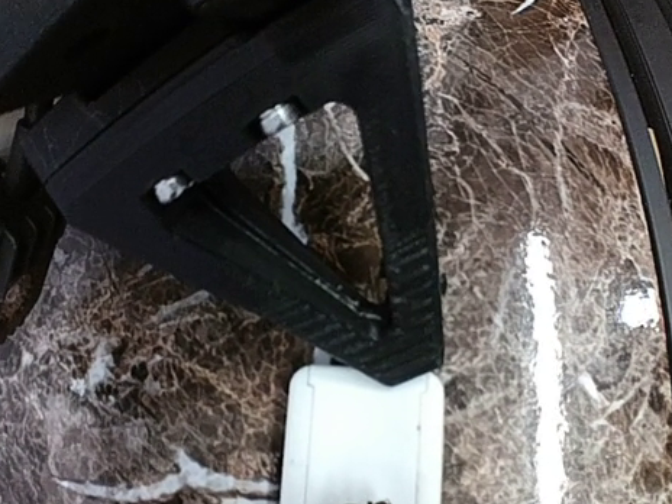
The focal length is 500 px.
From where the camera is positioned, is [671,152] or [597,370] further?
[671,152]

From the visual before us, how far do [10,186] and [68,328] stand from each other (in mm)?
62

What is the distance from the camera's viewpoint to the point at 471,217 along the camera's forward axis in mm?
141

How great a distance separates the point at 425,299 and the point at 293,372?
53mm

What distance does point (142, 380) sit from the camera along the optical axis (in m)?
0.13

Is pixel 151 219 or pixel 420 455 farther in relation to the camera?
pixel 420 455

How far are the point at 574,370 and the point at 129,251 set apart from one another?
0.11 metres

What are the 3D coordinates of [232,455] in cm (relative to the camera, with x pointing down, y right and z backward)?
(5.4, -2.8, -12.4)

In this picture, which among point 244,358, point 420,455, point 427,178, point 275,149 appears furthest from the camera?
point 275,149

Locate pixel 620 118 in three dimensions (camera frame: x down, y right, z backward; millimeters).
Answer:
(-47, 99, -150)

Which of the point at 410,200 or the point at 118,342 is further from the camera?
the point at 118,342

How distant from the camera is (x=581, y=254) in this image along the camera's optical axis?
0.434 feet

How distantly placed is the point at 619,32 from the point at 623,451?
0.16 meters

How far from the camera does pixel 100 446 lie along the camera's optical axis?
128 millimetres

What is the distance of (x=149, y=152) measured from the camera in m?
0.07

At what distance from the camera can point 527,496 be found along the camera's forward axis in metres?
0.11

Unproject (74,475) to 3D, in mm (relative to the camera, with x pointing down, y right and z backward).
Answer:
(67, -79, -125)

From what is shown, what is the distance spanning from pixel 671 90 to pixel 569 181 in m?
0.07

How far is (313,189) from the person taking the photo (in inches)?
5.91

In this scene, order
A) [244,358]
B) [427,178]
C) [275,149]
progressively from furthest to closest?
[275,149]
[244,358]
[427,178]

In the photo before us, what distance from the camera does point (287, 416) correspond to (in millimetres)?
116

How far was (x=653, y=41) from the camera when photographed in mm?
159
